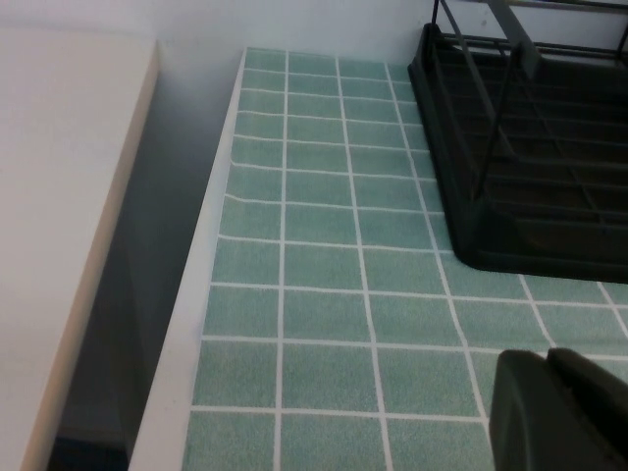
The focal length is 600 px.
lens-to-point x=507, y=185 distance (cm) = 44.1
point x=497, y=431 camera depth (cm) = 11.5
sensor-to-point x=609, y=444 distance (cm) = 8.4
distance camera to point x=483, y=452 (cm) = 28.8
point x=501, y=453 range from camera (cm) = 11.1
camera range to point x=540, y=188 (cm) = 44.3
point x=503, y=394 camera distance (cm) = 11.1
